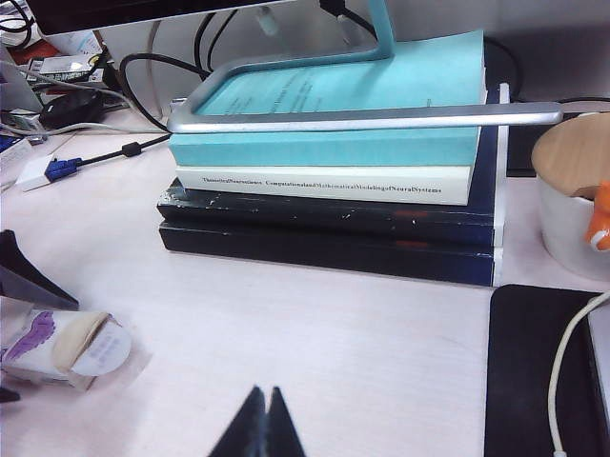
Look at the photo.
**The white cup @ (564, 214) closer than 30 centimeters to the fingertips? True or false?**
true

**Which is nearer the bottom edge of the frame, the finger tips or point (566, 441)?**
point (566, 441)

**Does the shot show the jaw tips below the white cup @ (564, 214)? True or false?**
true

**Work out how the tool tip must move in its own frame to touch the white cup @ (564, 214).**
right by 16.6 centimeters, down by 5.5 centimeters and forward by 18.0 centimeters

